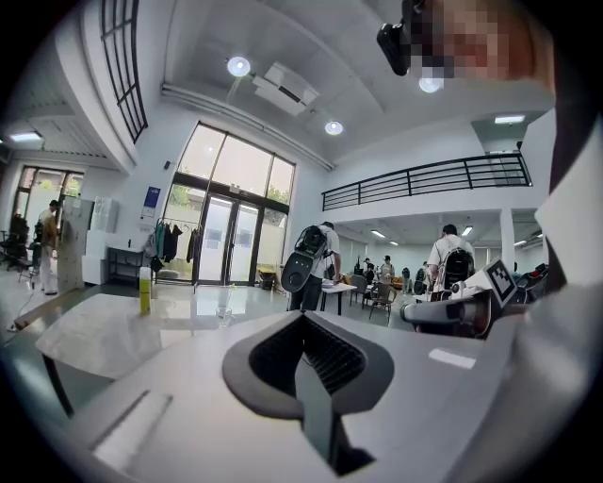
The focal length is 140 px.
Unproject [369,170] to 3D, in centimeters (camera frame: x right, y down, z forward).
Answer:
(219.2, -226.2, 400.4)

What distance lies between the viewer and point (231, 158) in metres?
3.554

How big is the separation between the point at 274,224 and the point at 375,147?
421.9cm

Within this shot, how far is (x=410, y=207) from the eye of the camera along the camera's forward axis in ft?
9.756

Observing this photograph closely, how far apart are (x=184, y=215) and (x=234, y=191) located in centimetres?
145.3

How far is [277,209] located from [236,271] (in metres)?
2.250

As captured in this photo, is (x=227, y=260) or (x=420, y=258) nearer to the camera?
(x=227, y=260)

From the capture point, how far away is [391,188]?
135.18 inches

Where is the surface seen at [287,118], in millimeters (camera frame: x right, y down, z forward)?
(-449, -4194, 3956)

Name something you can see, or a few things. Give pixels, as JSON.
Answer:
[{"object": "cup", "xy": [224, 311]}, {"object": "table", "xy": [84, 331]}, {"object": "bottle", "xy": [144, 289]}]

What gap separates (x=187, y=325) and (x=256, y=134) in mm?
4885

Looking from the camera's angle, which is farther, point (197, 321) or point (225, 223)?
point (225, 223)

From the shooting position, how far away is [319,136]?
463.6 centimetres

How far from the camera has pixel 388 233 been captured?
4944 mm

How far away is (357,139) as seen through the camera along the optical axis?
14.109ft

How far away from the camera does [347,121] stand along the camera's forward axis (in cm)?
377.9

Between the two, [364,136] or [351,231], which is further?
[351,231]

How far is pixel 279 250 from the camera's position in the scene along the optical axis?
454.3cm
